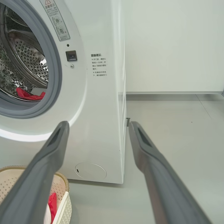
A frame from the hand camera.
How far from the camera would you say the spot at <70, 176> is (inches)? 20.0 in.
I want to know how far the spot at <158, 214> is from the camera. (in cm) 6.4 cm.
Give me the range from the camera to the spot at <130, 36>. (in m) 0.825 m.
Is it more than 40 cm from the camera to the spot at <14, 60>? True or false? True.
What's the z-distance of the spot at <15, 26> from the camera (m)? 0.596 m.
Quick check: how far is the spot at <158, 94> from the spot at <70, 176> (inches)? 32.3 in.
